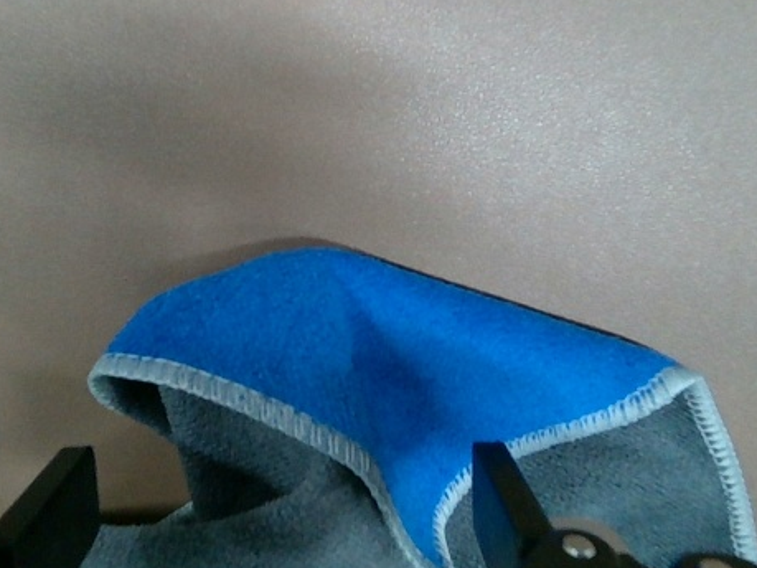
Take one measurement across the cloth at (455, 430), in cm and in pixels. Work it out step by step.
True size ~ 15.6 cm
Edge pixels: (157, 430), (724, 430)
Size in pixels = 724 - 157 = 567 px
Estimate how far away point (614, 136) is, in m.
0.167
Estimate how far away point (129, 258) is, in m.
0.180
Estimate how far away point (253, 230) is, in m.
0.177
